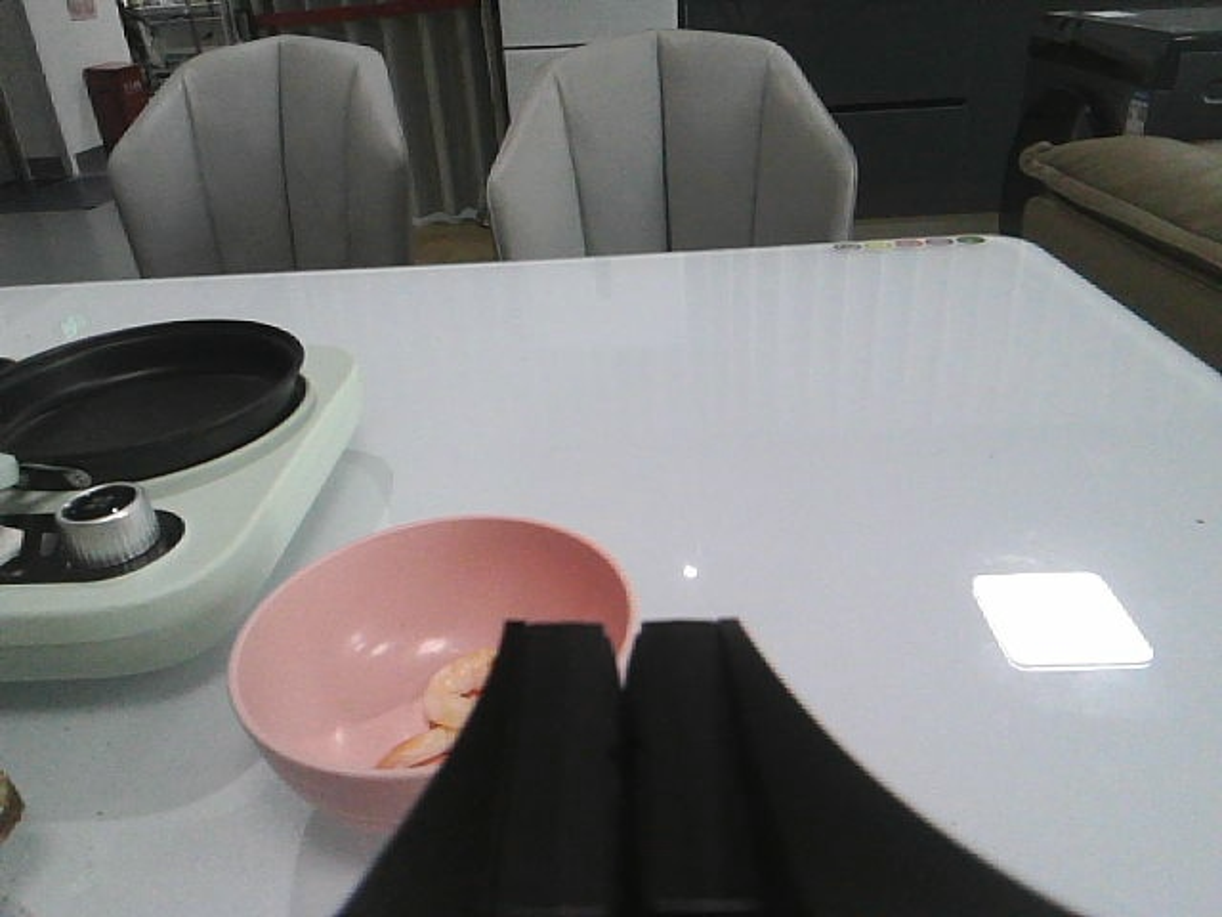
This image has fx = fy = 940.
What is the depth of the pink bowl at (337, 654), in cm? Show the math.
Real size ≈ 13.7 cm
Edges: (265, 757), (574, 535)
Size in the image = √((574 − 265)² + (757 − 535)²) = 380 px
Distance from the camera = focal length × real size ÷ size in the image = 940 × 13.7 ÷ 380 = 33.9 cm
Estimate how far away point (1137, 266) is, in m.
1.305
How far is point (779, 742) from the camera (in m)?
0.086
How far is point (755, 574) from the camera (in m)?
0.439
